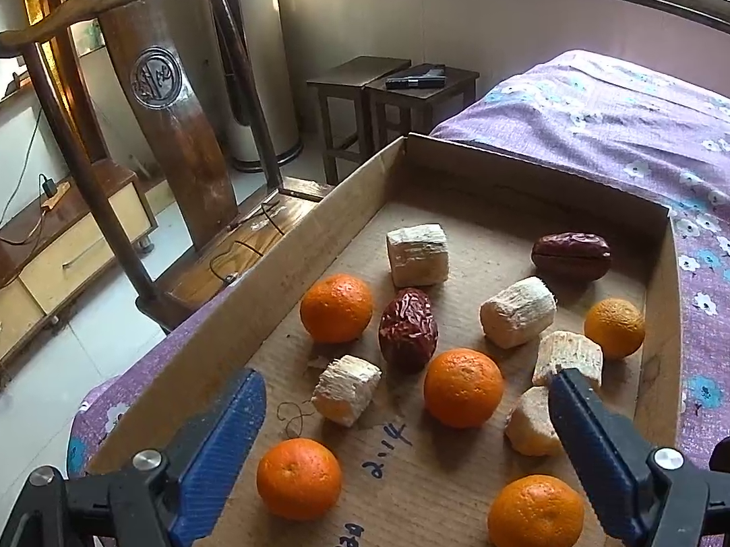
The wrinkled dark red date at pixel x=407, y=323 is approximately 2.8 cm in width.
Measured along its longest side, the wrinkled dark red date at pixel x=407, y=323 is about 4.0 cm.
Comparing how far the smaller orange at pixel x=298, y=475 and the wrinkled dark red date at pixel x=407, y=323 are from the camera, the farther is the wrinkled dark red date.
